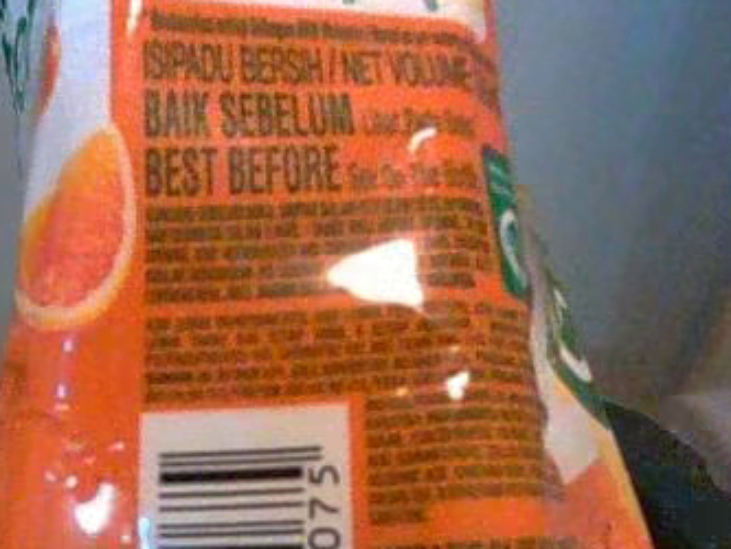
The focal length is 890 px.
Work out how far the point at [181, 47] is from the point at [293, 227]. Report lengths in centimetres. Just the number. 1.5
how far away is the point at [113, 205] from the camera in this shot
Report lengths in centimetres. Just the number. 6.0
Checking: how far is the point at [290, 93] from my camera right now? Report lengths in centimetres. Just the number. 6.4
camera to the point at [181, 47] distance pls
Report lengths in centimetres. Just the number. 6.3
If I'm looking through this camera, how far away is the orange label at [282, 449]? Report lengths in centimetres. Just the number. 5.8
